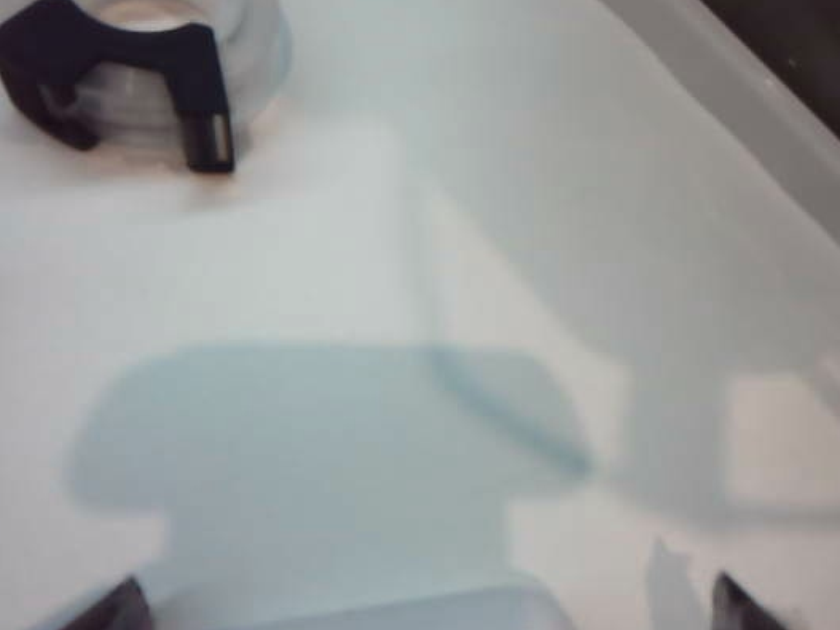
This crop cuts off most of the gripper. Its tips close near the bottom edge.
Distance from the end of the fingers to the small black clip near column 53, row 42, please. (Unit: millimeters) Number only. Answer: 107
